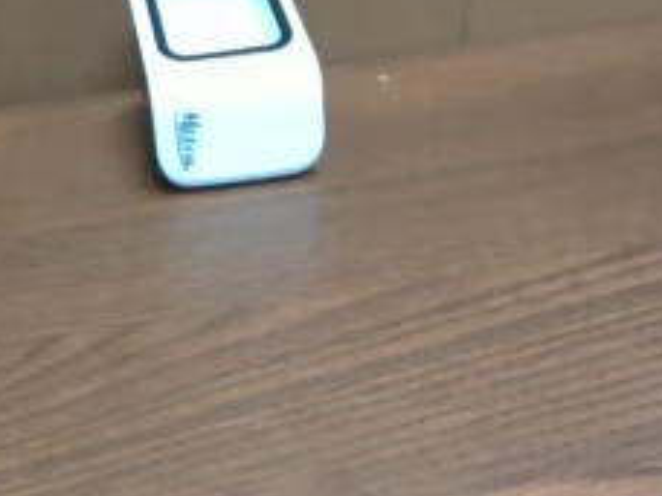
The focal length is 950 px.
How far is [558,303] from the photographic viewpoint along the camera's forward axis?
1.386 ft

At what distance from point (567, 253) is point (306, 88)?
0.15 m

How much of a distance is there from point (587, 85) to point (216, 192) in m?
0.26

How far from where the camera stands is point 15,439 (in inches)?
13.24

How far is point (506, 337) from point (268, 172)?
0.16m

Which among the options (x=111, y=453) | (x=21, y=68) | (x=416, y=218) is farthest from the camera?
(x=21, y=68)

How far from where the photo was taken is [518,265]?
44.5 cm

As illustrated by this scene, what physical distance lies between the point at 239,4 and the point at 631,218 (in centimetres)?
22.6

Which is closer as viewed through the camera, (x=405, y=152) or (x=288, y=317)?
(x=288, y=317)

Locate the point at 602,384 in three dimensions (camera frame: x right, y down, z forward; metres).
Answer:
(0.097, 0.050, 0.379)

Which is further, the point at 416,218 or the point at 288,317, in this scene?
the point at 416,218

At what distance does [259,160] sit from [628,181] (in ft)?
0.60

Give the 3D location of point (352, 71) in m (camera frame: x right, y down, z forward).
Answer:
(0.012, -0.118, 0.638)

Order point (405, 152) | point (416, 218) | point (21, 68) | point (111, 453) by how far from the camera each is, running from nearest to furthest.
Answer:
point (111, 453) → point (416, 218) → point (405, 152) → point (21, 68)

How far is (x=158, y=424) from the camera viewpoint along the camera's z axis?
0.35m

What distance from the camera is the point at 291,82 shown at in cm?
48.6

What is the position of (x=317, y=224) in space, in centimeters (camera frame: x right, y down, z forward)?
(-0.8, -1.2, 47.0)

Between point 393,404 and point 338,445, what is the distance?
0.03 metres

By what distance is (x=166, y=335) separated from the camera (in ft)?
1.29

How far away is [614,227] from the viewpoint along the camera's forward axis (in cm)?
47.4

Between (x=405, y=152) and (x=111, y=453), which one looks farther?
(x=405, y=152)

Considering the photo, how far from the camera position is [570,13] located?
0.69 meters

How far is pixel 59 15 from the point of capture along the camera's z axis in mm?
584
